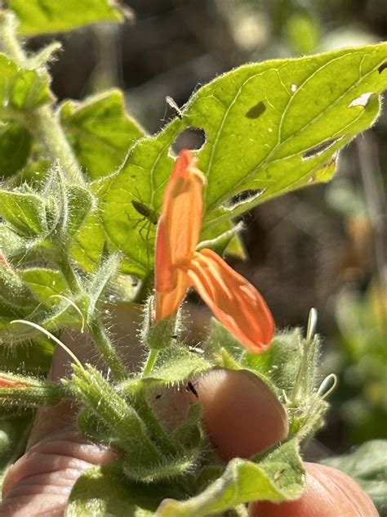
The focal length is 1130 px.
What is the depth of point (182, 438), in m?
0.211
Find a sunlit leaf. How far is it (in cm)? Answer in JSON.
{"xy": [245, 485], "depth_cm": 18.2}
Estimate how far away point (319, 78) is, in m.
0.220
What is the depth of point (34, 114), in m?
0.273
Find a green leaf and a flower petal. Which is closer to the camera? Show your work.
Green leaf: pixel (142, 191), depth ≈ 23.3 cm
Flower petal: pixel (178, 232), depth ≈ 19.8 cm
Compare the depths: 19.8 < 23.3
Answer: flower petal
